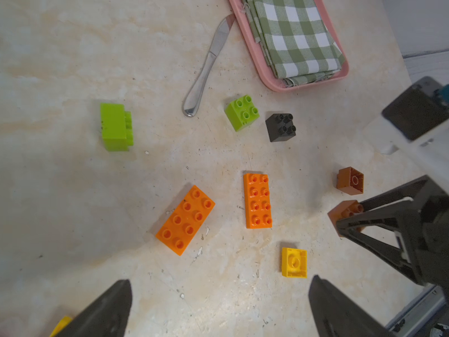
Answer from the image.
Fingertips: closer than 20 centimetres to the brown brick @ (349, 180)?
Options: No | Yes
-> No
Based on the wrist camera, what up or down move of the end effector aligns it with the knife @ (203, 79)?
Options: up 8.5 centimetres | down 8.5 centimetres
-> up 8.5 centimetres
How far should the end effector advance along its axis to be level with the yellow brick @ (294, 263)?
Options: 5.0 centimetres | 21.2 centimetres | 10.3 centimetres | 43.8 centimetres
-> 10.3 centimetres
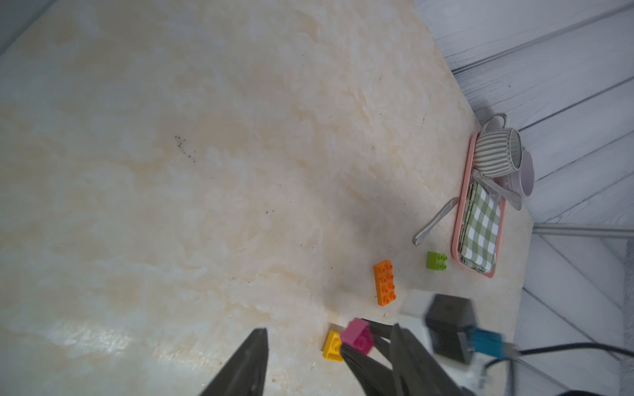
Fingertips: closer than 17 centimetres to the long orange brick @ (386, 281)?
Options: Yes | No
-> No
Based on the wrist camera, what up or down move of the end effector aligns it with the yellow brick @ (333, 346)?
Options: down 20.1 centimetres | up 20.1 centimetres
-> down 20.1 centimetres
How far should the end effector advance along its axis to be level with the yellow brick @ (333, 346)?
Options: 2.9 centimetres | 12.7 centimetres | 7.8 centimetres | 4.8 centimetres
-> 12.7 centimetres
